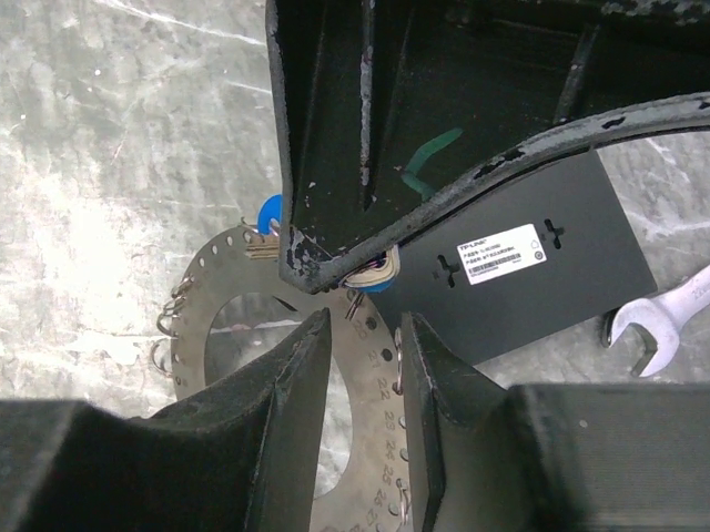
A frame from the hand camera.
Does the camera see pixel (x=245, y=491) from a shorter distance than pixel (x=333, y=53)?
yep
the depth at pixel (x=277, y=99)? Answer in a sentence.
In this image, the depth of pixel (x=277, y=99) is roughly 11 cm.
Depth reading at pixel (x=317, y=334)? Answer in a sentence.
The camera's distance to pixel (x=317, y=334) comes out to 12 cm.
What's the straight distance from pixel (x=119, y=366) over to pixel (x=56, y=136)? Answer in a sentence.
Between pixel (x=119, y=366) and pixel (x=56, y=136), the distance is 13 cm.
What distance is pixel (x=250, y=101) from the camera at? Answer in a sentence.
From where the picture was taken, pixel (x=250, y=101) is about 28 cm away.
